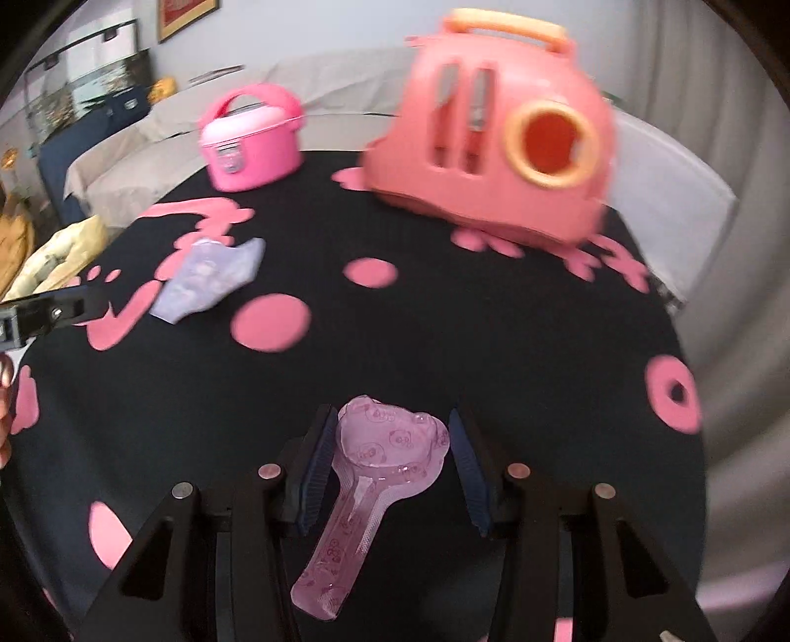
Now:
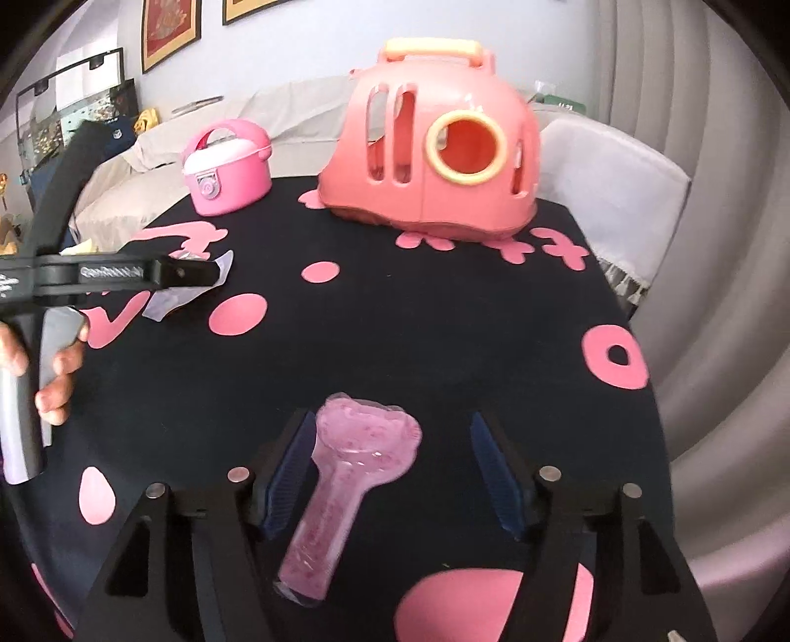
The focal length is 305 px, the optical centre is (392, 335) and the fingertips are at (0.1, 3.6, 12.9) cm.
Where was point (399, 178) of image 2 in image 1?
[465, 167]
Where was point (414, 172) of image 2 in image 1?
[486, 164]
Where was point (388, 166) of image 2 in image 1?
[454, 152]
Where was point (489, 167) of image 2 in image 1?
[568, 168]
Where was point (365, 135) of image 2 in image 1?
[427, 114]
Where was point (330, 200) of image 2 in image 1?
[377, 183]
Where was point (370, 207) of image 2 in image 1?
[428, 197]
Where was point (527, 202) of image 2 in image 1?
[597, 210]
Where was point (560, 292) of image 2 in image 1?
[626, 315]
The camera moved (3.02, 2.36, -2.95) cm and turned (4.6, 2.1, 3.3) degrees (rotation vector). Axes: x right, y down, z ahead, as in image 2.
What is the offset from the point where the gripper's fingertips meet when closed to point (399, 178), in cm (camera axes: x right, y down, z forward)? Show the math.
In image 1: (465, 167)
Lens distortion: too large to triangulate
Depth by eye ≈ 21.6 cm
Right of the camera ≈ 0.5 cm
Down from the camera ≈ -12.3 cm
From the fingertips = (right, down, depth) - fingertips = (0.5, -12.3, 21.6) - (0.1, 3.6, 12.9) = (0.4, -15.9, 8.7) cm
If I closed now, would that point be between the fingertips? no
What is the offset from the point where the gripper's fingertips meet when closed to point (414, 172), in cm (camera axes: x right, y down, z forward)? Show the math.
In image 1: (486, 164)
Lens distortion: too large to triangulate
Depth by eye ≈ 20.4 cm
Right of the camera ≈ 1.6 cm
Down from the camera ≈ -12.2 cm
From the fingertips = (right, down, depth) - fingertips = (1.6, -12.2, 20.4) - (0.1, 3.6, 12.9) = (1.5, -15.8, 7.5) cm
If I closed now, would that point be between the fingertips? no
